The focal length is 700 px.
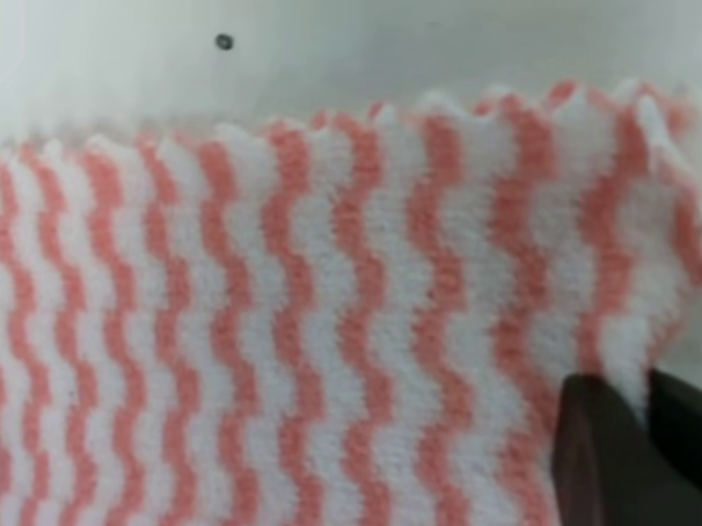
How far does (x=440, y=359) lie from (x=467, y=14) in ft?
0.19

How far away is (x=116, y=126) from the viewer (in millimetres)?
137

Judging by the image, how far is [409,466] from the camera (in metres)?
0.13

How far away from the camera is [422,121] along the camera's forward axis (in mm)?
125

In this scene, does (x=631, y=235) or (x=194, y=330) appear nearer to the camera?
(x=631, y=235)

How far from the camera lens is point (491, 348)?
0.12 m

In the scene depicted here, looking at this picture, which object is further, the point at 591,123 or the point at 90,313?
the point at 90,313

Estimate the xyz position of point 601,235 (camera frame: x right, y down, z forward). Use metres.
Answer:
(0.041, -0.004, 0.118)

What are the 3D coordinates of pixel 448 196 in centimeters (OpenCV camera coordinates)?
(1.7, -1.2, 12.4)

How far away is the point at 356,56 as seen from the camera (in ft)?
0.38

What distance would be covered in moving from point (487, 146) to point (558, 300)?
0.03 meters

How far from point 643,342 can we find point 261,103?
7.6 centimetres

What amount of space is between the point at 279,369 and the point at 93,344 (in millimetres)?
46

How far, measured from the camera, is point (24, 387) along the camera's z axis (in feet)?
0.54

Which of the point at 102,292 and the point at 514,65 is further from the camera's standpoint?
the point at 102,292

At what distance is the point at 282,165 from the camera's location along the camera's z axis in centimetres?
13.5

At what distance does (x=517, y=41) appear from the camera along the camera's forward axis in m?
0.11

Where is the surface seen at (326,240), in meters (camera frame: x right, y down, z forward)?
(-0.005, -0.004, 0.133)

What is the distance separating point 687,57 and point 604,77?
0.44 inches

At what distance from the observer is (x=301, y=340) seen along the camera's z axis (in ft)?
0.45
